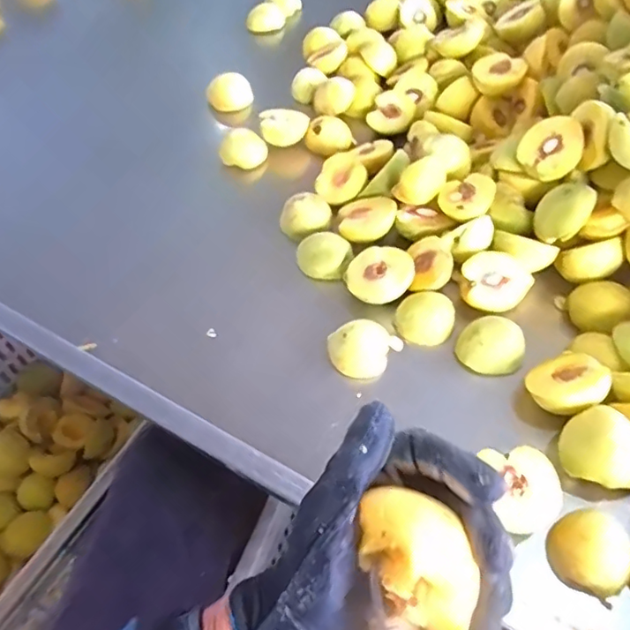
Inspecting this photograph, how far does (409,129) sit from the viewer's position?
0.722m

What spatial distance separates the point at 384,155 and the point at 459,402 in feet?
1.042

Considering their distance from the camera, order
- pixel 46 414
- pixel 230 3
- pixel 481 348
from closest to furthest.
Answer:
pixel 481 348, pixel 46 414, pixel 230 3

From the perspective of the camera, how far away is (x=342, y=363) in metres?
0.539

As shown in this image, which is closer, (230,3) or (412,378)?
(412,378)

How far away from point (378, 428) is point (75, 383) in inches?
31.51

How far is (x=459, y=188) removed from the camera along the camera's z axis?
611mm

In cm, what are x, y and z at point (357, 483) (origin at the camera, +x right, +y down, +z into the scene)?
(2.0, 7.9, 26.5)

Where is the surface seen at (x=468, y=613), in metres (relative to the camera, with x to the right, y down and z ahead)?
(0.067, 0.130, 0.241)

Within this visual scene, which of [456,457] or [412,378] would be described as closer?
[456,457]

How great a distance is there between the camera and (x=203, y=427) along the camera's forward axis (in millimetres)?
461

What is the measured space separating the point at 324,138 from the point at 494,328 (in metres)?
0.361

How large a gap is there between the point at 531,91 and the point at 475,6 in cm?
26.4

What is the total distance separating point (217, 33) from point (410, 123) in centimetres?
94.3

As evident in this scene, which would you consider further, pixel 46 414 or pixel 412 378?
pixel 46 414

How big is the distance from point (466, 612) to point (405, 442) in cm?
8.1

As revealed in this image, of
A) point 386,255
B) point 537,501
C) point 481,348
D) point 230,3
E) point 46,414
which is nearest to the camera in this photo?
point 537,501

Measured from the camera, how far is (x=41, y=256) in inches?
42.31

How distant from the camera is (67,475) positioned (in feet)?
2.719

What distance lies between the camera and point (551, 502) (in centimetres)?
43.2

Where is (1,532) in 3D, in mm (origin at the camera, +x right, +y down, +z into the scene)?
(-441, 306, 797)

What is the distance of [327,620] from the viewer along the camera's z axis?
26.6 cm

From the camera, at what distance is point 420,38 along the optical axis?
82.8cm
